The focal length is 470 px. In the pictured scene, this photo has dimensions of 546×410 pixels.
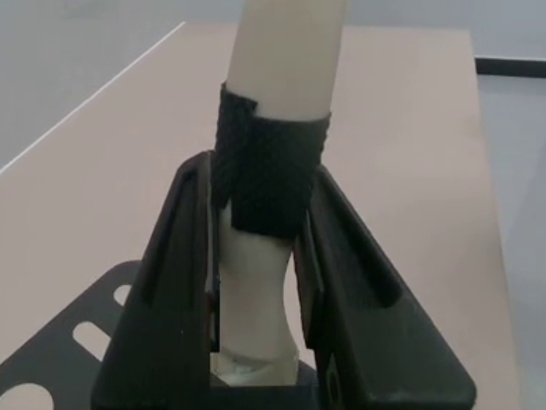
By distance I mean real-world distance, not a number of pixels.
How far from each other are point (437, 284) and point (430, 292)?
1.5 centimetres

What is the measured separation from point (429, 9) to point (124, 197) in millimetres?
2218

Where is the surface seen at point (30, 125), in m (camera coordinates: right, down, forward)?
(-0.354, -0.116, 0.636)

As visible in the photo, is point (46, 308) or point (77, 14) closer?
point (46, 308)

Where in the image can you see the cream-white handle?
(292, 44)

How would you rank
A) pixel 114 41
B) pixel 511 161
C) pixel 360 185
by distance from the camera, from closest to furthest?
pixel 360 185, pixel 114 41, pixel 511 161

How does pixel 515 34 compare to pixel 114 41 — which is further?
pixel 515 34

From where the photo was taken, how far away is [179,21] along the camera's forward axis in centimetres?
102.1

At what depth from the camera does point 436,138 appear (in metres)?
0.650

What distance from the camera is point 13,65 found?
1.939 ft

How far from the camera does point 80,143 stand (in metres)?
0.670

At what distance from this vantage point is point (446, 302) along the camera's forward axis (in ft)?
1.427

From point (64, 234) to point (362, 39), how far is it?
2.234 feet

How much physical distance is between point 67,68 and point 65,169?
0.201 m

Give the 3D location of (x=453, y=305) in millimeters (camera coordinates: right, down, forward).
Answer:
(156, 88, 432)

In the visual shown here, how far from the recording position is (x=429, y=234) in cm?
50.6

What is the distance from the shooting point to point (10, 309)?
1.351ft

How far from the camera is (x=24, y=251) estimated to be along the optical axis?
0.476 m
